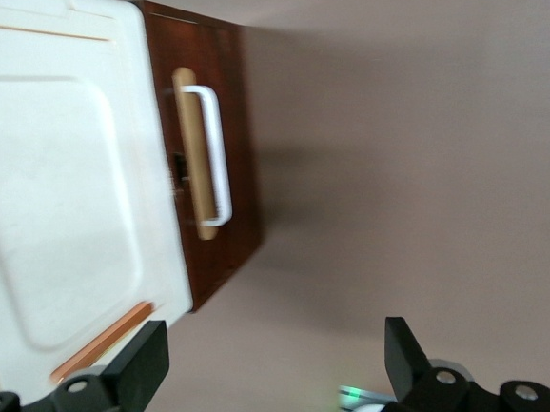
Would the gripper have to move left or right to meet the small copper handle seen at (98, 341)? Use a full sentence.
From the hand's current position, the small copper handle seen at (98, 341) is to the left.

How much does the wrist need to advance for the fingertips to be even with the small copper handle seen at (98, 341), in centimetres? No need to be exact. Use a full sentence.
The fingertips would draw level with the small copper handle seen at (98, 341) after a forward move of 14cm.

on the wrist cam picture how far up or down is the small copper handle seen at (98, 341) from where the fingers aim
Answer in centimetres. No need to be exact. Use a full sentence.
Seen from the wrist camera, the small copper handle seen at (98, 341) sits off the gripper axis vertically, at 11cm down.

